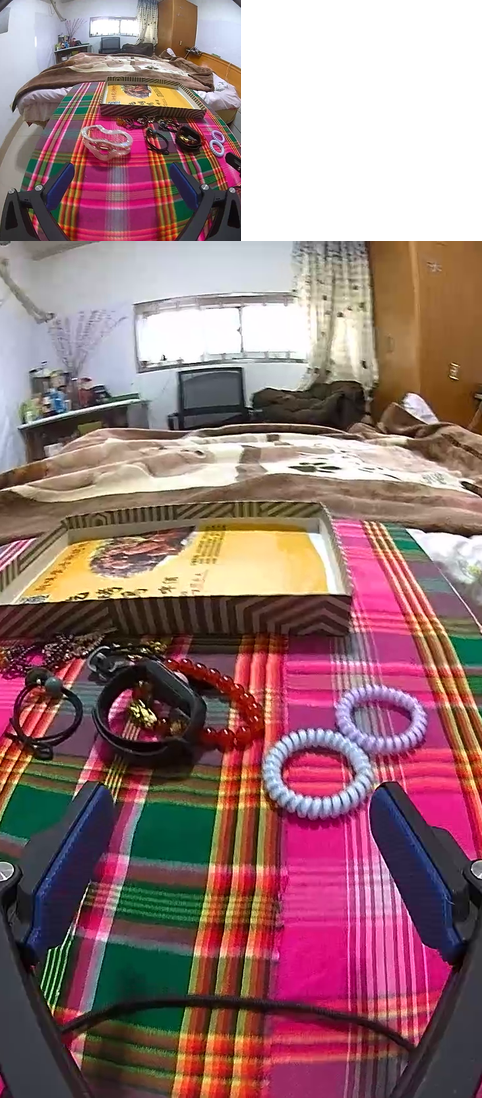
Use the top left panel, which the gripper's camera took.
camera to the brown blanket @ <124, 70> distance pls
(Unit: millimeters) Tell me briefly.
Its depth is about 805 mm.

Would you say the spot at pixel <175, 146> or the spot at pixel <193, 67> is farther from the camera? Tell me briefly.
It's the spot at pixel <193, 67>.

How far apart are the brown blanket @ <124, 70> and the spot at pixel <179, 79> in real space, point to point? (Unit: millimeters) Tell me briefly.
My estimate is 460 mm.

